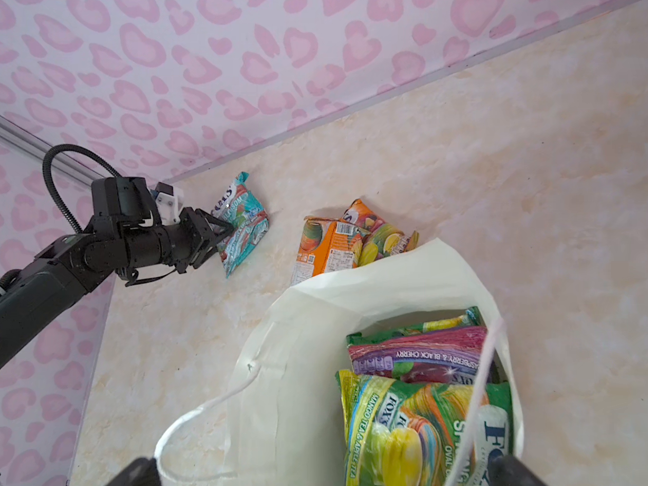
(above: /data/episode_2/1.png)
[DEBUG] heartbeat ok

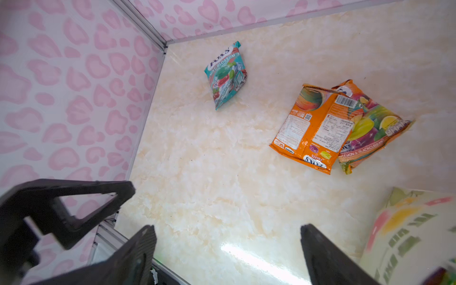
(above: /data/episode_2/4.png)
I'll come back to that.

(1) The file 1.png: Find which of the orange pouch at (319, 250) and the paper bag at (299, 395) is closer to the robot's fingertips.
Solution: My pick is the paper bag.
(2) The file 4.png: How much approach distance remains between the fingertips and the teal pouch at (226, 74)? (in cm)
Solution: About 42.8 cm, forward only.
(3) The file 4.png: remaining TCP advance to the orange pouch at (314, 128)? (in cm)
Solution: The orange pouch at (314, 128): 24.0 cm.
